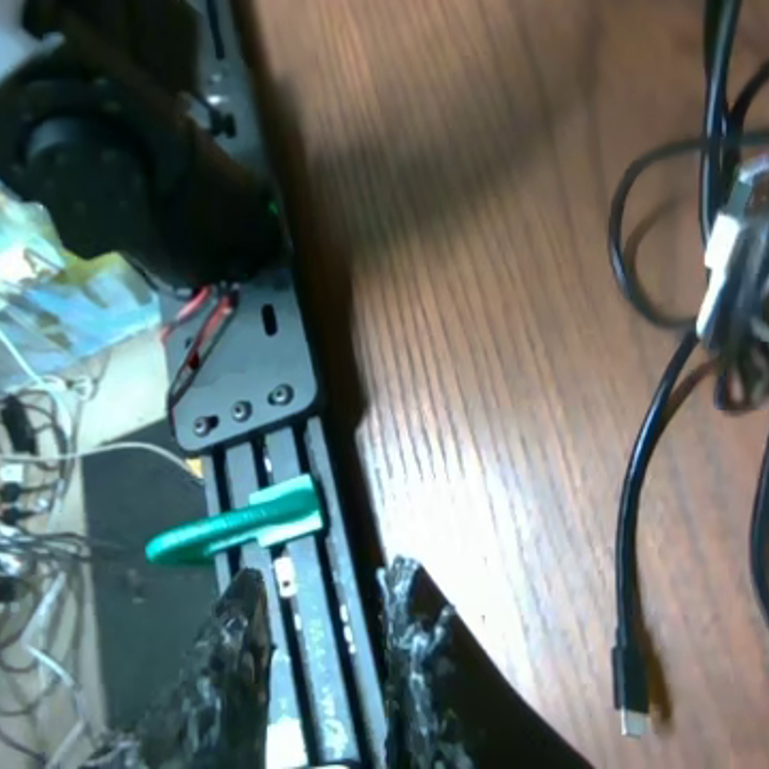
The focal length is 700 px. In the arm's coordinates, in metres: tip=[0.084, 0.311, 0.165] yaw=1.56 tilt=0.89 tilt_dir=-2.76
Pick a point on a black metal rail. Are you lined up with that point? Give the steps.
Black metal rail: pixel (272, 428)
Spot straight below the gripper: (525, 647)
Gap right in the image ≈ -0.089 m
Gap up in the image ≈ 0.084 m
Image right, in the arm's axes = (cos(yaw), sin(yaw)) = (cos(1.56), sin(1.56)) = (0.011, 1.000)
Image up, in the arm's axes = (-sin(yaw), cos(yaw)) = (-1.000, 0.011)
Move = gap right × image right + gap up × image up = -0.089 × (0.011, 1.000) + 0.084 × (-1.000, 0.011) = (-0.085, -0.088) m
Goal = tip + move = (0.084, 0.311) + (-0.085, -0.088) = (-0.001, 0.223) m
Distance to move = √((-0.085)² + (-0.088)²) = 0.122 m
Lined up (within 0.02 m)? 0.122 ≥ 0.02, so no
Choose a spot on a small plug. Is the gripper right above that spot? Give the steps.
Small plug: pixel (633, 688)
Spot straight below the gripper: (525, 647)
Gap right in the image ≈ 0.033 m
Gap up in the image ≈ -0.013 m
Image right, in the arm's axes = (cos(yaw), sin(yaw)) = (cos(1.56), sin(1.56)) = (0.011, 1.000)
Image up, in the arm's axes = (-sin(yaw), cos(yaw)) = (-1.000, 0.011)
Move = gap right × image right + gap up × image up = 0.033 × (0.011, 1.000) + (-0.013) × (-1.000, 0.011) = (0.013, 0.033) m
Goal = tip + move = (0.084, 0.311) + (0.013, 0.033) = (0.097, 0.344) m
Distance to move = √(0.013² + 0.033²) = 0.035 m
Lined up (within 0.02 m)? 0.035 ≥ 0.02, so no
